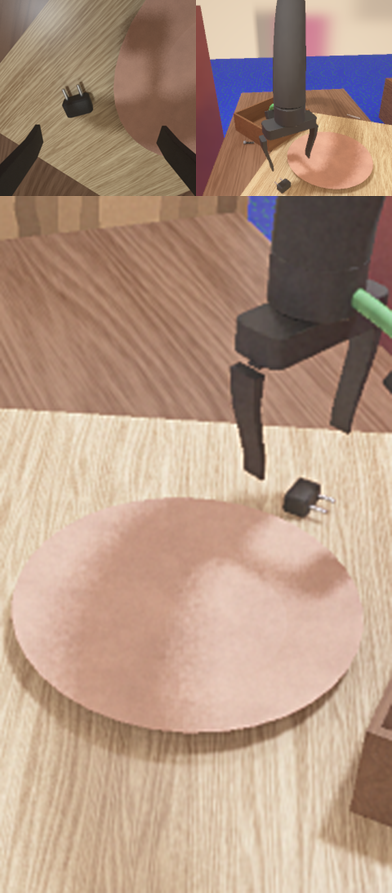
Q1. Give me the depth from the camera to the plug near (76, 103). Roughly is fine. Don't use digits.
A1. Seventeen centimetres

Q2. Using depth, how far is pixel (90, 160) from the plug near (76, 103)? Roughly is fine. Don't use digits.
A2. Thirteen centimetres

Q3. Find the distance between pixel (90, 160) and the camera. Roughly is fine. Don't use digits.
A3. Twenty-four centimetres

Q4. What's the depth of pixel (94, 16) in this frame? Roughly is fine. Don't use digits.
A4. Fourteen centimetres

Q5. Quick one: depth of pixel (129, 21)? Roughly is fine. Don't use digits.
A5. Fifteen centimetres

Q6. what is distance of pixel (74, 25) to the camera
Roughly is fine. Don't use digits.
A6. Fifteen centimetres

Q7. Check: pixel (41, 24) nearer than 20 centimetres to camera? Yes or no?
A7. Yes

